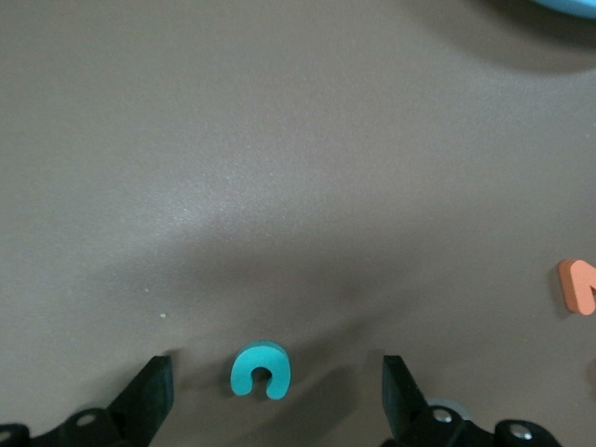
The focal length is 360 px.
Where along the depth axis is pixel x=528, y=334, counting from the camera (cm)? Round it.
Around 17 cm.

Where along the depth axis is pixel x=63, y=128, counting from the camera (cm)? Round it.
Around 15 cm.

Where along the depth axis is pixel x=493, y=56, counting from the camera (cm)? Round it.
Around 17 cm.

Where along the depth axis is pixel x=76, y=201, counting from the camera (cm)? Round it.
Around 15 cm.

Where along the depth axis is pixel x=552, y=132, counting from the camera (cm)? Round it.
Around 17 cm.

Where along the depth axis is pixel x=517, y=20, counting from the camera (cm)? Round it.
Around 17 cm.

